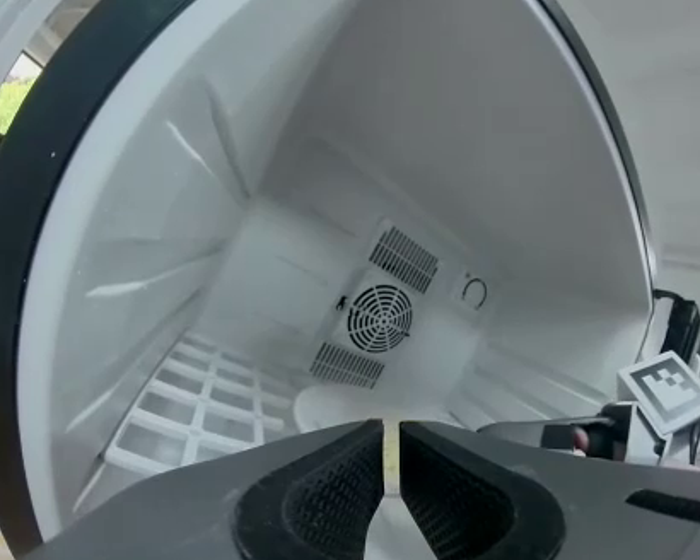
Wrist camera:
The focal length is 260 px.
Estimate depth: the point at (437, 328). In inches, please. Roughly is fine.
13 in
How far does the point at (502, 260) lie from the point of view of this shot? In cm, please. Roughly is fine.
28 cm
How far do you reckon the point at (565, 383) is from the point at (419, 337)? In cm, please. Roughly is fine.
19 cm
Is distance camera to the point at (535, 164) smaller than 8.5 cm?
no
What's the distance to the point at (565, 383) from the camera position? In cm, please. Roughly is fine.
21 cm
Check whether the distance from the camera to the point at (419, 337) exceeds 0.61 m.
no
